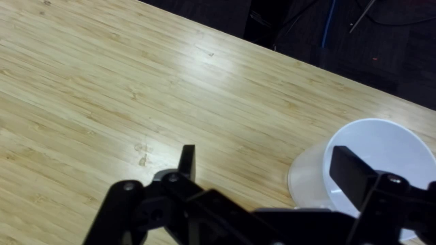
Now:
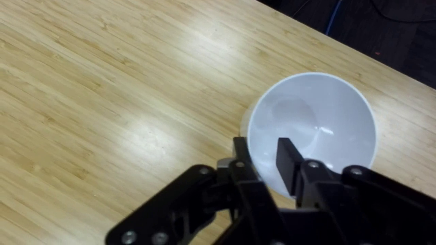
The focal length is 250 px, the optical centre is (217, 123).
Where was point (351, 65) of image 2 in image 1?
[379, 106]
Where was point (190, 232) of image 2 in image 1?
on the gripper
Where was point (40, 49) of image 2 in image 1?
[73, 127]
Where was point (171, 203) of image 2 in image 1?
on the gripper
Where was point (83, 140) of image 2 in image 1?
hidden
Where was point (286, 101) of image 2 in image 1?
hidden
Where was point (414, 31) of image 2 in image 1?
[407, 33]
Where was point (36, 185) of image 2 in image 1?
out of view
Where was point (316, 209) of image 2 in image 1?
on the gripper
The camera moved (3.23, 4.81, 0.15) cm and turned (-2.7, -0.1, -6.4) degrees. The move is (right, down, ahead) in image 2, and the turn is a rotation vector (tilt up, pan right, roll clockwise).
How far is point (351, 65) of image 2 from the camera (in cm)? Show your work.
Match in image 1: (379, 106)
Lens distortion: small
With the camera's turn undone = (379, 106) rotated by (2.7, 0.1, 6.4) degrees = (382, 112)
Shift in y = 112 - 65 = 47 px
Pixels from centre = 112 - 123 = -11 px
Depth = (focal length * move down - pixels from centre * move ahead) / shift = (250 * 4.81 - (-11) * 0.15) / 47 = (1202.5 - (-1.65)) / 47 = 1204.15 / 47 = 25.6 cm
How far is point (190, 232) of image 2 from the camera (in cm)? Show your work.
Match in image 1: it moves with the camera, so can't triangulate
Estimated depth ≈ 11.0 cm
